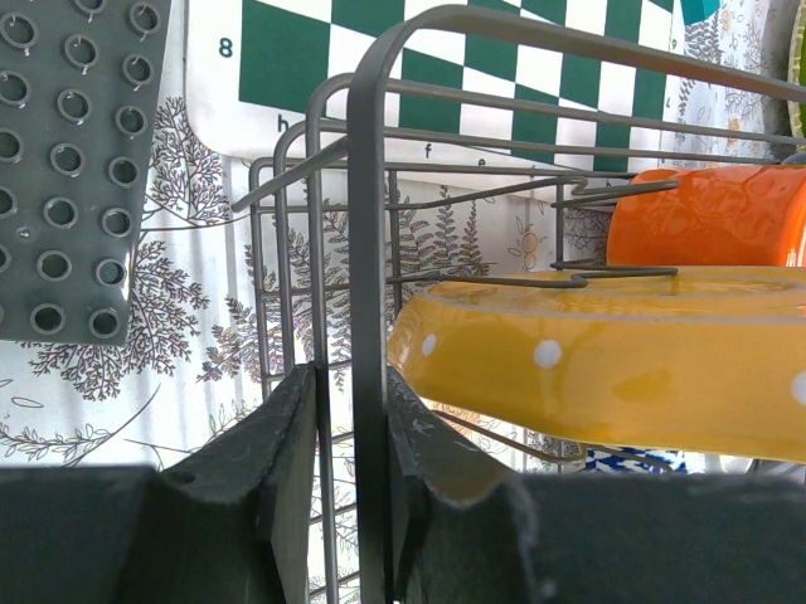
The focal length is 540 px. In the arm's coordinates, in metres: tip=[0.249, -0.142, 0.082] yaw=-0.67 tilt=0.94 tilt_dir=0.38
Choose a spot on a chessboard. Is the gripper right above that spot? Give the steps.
Chessboard: pixel (268, 47)
Where the gripper would land: (241, 339)
Error right in the picture ≈ 0.010 m
Error up in the picture ≈ 0.110 m
Picture right, in the arm's axes = (cos(yaw), sin(yaw)) = (cos(-0.67), sin(-0.67)) = (0.784, -0.621)
Picture up, in the arm's axes = (-sin(yaw), cos(yaw)) = (0.621, 0.784)
Move = error right × picture right + error up × picture up = 0.010 × (0.784, -0.621) + 0.110 × (0.621, 0.784) = (0.076, 0.080) m
Target = tip + move = (0.249, -0.142) + (0.076, 0.080) = (0.325, -0.062) m
Length of the move = √(0.076² + 0.080²) = 0.110 m
Lined up (within 0.02 m)? 0.110 ≥ 0.02, so no
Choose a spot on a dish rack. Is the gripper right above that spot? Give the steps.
Dish rack: pixel (373, 286)
Where the gripper would land: (241, 339)
Error right in the picture ≈ -0.020 m (as if seen from straight overhead; perspective puts the point's pixel right of the landing spot)
Error up in the picture ≈ 0.027 m
Picture right, in the arm's axes = (cos(yaw), sin(yaw)) = (cos(-0.67), sin(-0.67)) = (0.784, -0.621)
Picture up, in the arm's axes = (-sin(yaw), cos(yaw)) = (0.621, 0.784)
Move = error right × picture right + error up × picture up = -0.020 × (0.784, -0.621) + 0.027 × (0.621, 0.784) = (0.001, 0.034) m
Target = tip + move = (0.249, -0.142) + (0.001, 0.034) = (0.250, -0.108) m
Length of the move = √(0.001² + 0.034²) = 0.034 m
Lined up (within 0.02 m)? 0.034 ≥ 0.02, so no
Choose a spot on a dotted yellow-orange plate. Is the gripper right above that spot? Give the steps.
Dotted yellow-orange plate: pixel (720, 359)
Where the gripper would land: (241, 339)
Error right in the picture ≈ 0.041 m
Error up in the picture ≈ 0.012 m (as if seen from straight overhead; perspective puts the point's pixel below the landing spot)
Picture right, in the arm's axes = (cos(yaw), sin(yaw)) = (cos(-0.67), sin(-0.67)) = (0.784, -0.621)
Picture up, in the arm's axes = (-sin(yaw), cos(yaw)) = (0.621, 0.784)
Move = error right × picture right + error up × picture up = 0.041 × (0.784, -0.621) + 0.012 × (0.621, 0.784) = (0.040, -0.016) m
Target = tip + move = (0.249, -0.142) + (0.040, -0.016) = (0.289, -0.158) m
Length of the move = √(0.040² + (-0.016)²) = 0.043 m
Lined up (within 0.02 m)? 0.043 ≥ 0.02, so no
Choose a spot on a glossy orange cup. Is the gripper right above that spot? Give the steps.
Glossy orange cup: pixel (747, 214)
Where the gripper would land: (241, 339)
Error right in the picture ≈ 0.214 m
Error up in the picture ≈ 0.053 m
Picture right, in the arm's axes = (cos(yaw), sin(yaw)) = (cos(-0.67), sin(-0.67)) = (0.784, -0.621)
Picture up, in the arm's axes = (-sin(yaw), cos(yaw)) = (0.621, 0.784)
Move = error right × picture right + error up × picture up = 0.214 × (0.784, -0.621) + 0.053 × (0.621, 0.784) = (0.201, -0.091) m
Target = tip + move = (0.249, -0.142) + (0.201, -0.091) = (0.450, -0.233) m
Length of the move = √(0.201² + (-0.091)²) = 0.221 m
Lined up (within 0.02 m)? 0.221 ≥ 0.02, so no
